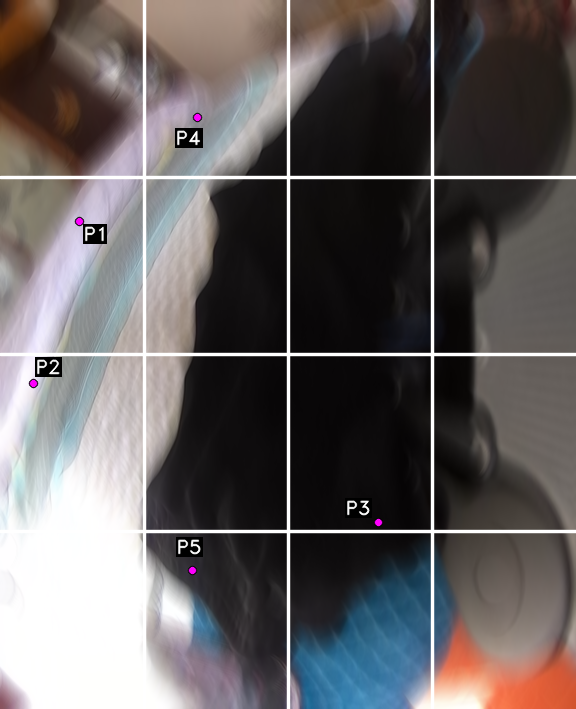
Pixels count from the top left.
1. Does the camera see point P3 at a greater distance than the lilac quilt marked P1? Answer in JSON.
{"value": false}
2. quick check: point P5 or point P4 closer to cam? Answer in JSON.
{"value": "point P5"}
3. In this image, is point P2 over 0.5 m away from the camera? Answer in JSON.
{"value": true}
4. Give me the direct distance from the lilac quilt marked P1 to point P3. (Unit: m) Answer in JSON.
{"value_m": 1.153}
